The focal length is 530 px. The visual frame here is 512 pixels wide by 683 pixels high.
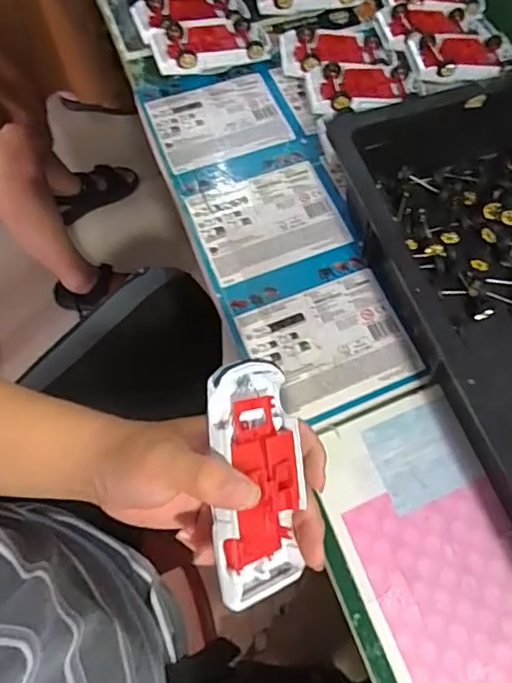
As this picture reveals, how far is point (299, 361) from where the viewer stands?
17.91 inches

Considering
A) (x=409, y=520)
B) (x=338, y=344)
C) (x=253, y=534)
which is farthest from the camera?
(x=338, y=344)

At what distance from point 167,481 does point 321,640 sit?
34.08 inches

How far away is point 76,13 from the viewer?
0.743m

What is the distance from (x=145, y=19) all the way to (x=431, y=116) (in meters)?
0.362

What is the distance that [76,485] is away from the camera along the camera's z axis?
1.138 feet

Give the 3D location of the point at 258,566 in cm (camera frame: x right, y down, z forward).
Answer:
(0.4, 13.2, 32.8)

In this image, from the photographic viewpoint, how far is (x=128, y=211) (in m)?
1.414

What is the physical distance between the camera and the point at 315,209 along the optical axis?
516 millimetres

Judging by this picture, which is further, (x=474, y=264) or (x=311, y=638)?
(x=311, y=638)

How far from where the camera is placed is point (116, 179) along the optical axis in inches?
55.92

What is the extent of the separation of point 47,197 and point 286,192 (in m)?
0.656

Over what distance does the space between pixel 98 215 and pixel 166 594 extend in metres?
1.093

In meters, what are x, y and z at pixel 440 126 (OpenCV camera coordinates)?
(0.169, -0.196, 0.454)

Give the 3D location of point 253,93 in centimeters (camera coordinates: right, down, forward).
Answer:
(-0.1, -27.8, 58.0)

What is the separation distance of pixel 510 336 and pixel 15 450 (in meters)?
0.384

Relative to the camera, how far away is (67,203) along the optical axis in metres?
1.339

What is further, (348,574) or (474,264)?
(474,264)

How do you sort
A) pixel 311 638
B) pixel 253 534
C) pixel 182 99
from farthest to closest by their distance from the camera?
1. pixel 311 638
2. pixel 182 99
3. pixel 253 534

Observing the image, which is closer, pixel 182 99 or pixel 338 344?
pixel 338 344

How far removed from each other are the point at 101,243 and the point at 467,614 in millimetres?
1251

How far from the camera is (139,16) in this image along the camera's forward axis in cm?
59.2

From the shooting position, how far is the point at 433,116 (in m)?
0.446
